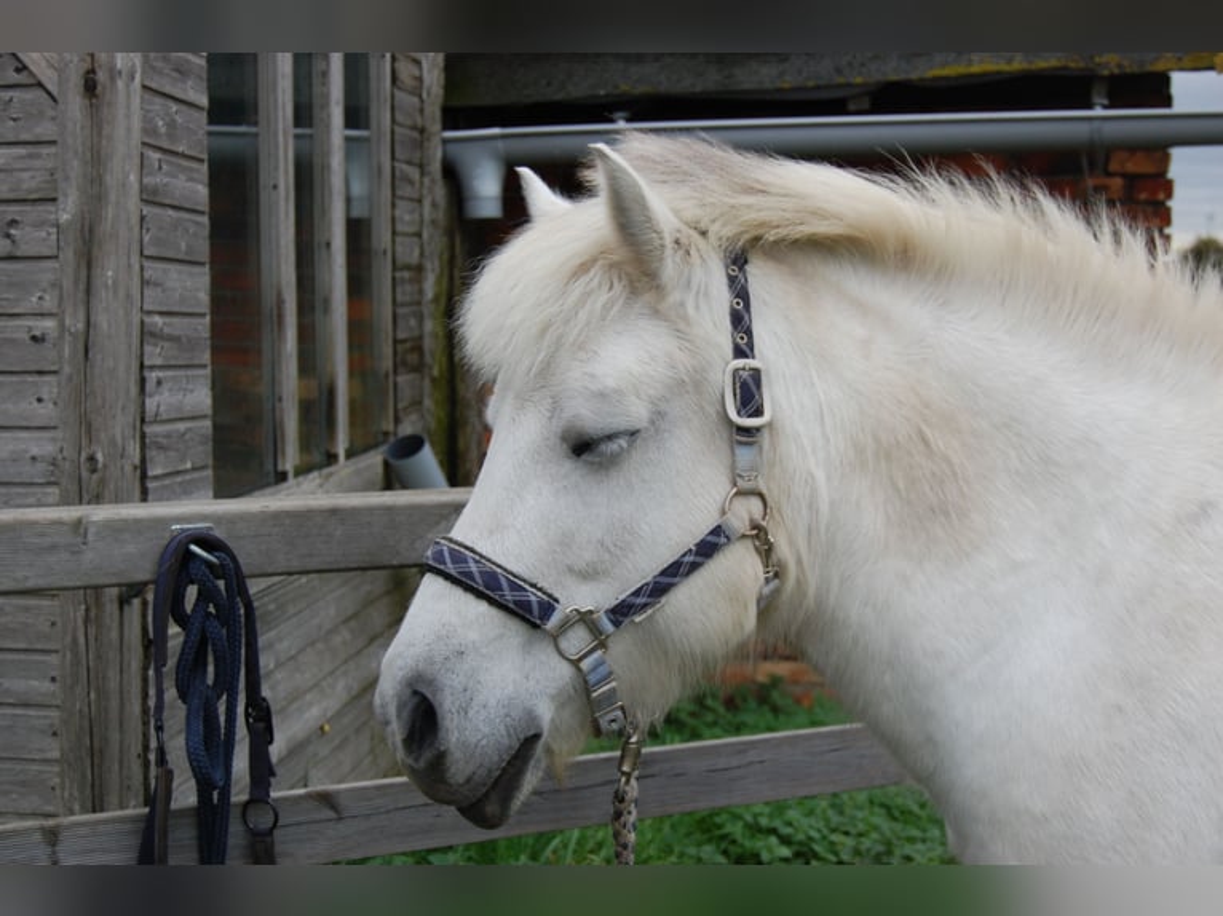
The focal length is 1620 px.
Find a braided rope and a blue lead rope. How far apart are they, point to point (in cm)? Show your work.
Braided rope: pixel (209, 693), depth ≈ 226.7 cm
Blue lead rope: pixel (209, 698), depth ≈ 225.9 cm
Offset in the image plane ≈ 0.6 cm
Depth offset = 226.7 - 225.9 = 0.8 cm
Straight-line distance = √(offset in the image plane² + depth offset²) = √(0.6² + 0.8²) = 1.0 cm
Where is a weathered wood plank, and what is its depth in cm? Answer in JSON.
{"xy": [102, 417], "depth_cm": 296.4}
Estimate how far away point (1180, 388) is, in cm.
206.9
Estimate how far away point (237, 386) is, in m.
3.630
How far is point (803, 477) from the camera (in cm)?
203.2
